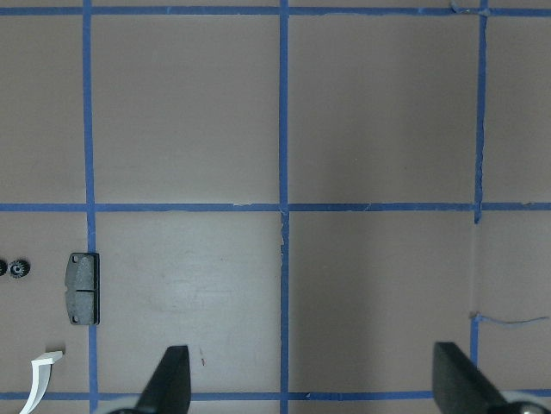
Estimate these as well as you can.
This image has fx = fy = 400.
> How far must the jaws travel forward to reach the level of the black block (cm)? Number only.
32.0
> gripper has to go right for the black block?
No.
